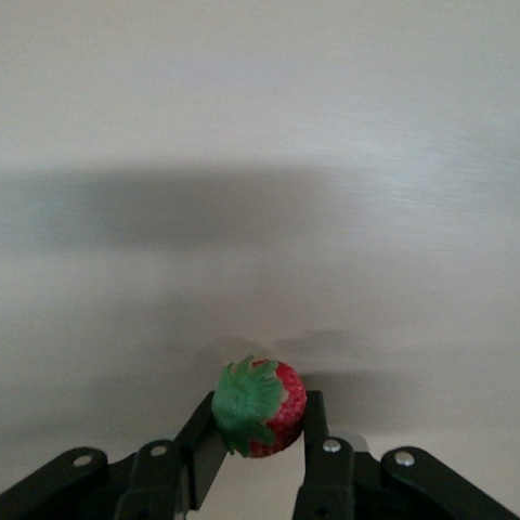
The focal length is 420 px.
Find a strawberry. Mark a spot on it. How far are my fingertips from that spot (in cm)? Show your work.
Where the fingertips would meet: at (263, 414), depth ≈ 16.4 cm
Strawberry: at (260, 398), depth ≈ 13.5 cm
Ahead = object depth - fingertip depth = 13.5 - 16.4 = -2.9 cm
Right of the fingertips ≈ 0.1 cm
Down from the fingertips ≈ -1.6 cm
Straight-line distance = sqrt(ahead^2 + right^2 + down^2) = sqrt((-2.9)^2 + 0.1^2 + (-1.6)^2) = 3.3 cm
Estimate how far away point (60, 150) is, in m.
0.150
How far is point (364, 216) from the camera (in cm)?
15.6
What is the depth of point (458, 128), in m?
0.151
